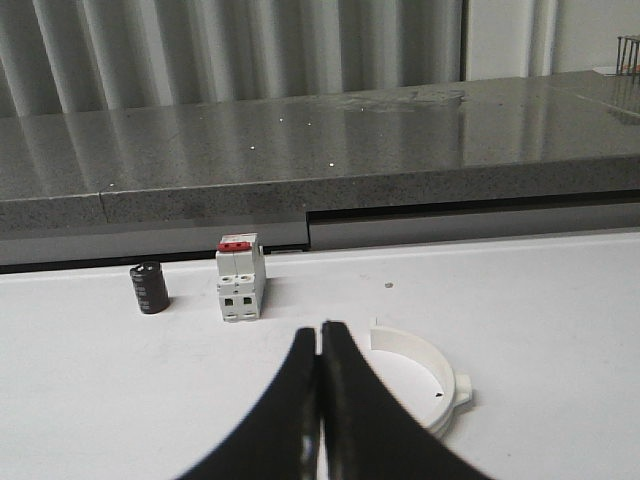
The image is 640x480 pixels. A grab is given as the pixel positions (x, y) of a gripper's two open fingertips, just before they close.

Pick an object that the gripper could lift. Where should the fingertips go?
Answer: [[421, 375], [454, 366]]

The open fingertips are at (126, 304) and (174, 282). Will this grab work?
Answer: Yes

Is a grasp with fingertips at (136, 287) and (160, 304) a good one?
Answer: Yes

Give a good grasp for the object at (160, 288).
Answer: [[115, 307], [185, 280]]

